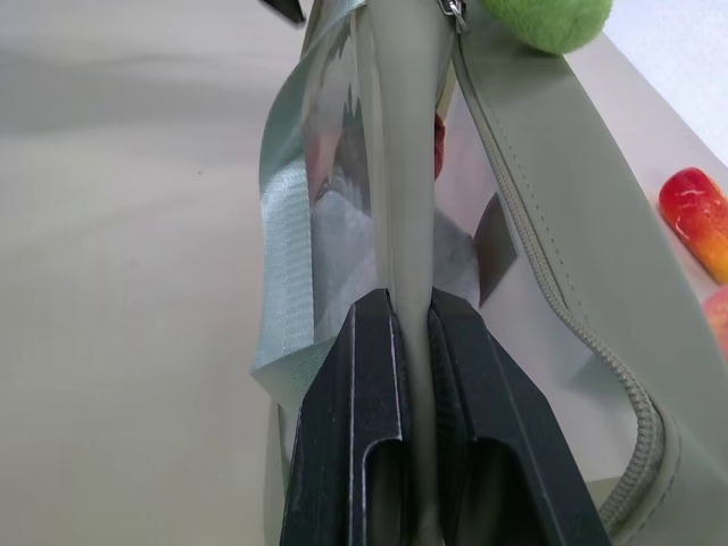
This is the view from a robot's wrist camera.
### Is the camera more than 20 cm away from pixel (575, 185)? True or false?
False

### Identify the one closer to the camera: pixel (431, 22) or pixel (622, 497).
Pixel (622, 497)

### What is the distance between the camera and pixel (696, 454)?
6.9 cm

### In this picture, how far from the camera is pixel (394, 146)?
9.6 cm

### Find the distance between pixel (406, 31) and the camera.
10.9 cm

### Along the viewing direction, how far away is pixel (319, 299)?
14.2 cm

